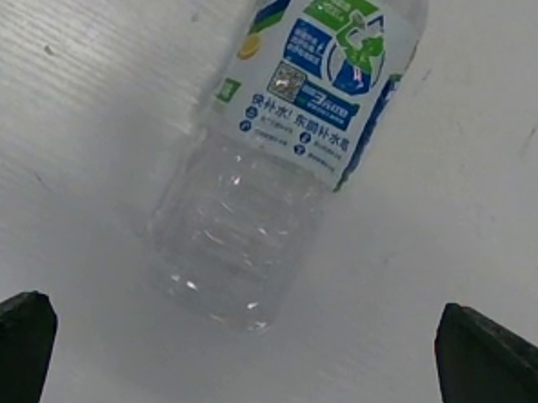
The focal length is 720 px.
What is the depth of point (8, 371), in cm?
12.6
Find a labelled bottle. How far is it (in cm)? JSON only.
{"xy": [320, 60], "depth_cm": 26.3}
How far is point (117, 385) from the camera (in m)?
0.337
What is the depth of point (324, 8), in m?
0.260
